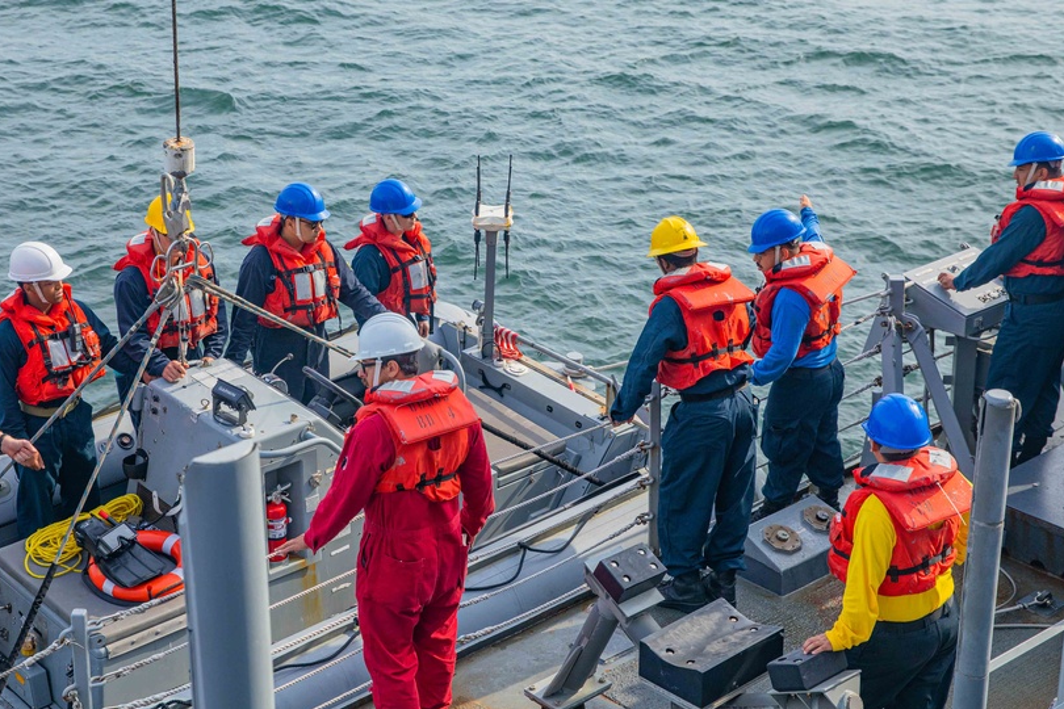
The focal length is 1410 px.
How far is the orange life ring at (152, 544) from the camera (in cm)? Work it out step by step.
Edges: (83, 571), (182, 571)
Real size ≈ 38.8 cm
Apparent size = 182 − 83 = 99 px
Distance = focal length × real size / apparent size = 1410 × 38.8 / 99 = 552.6 cm
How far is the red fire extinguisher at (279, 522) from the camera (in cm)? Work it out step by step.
Edges: (276, 491), (279, 561)
Real size ≈ 27.8 cm
Apparent size = √((279 − 276)² + (561 − 491)²) = 70 px
Distance = focal length × real size / apparent size = 1410 × 27.8 / 70 = 560.0 cm
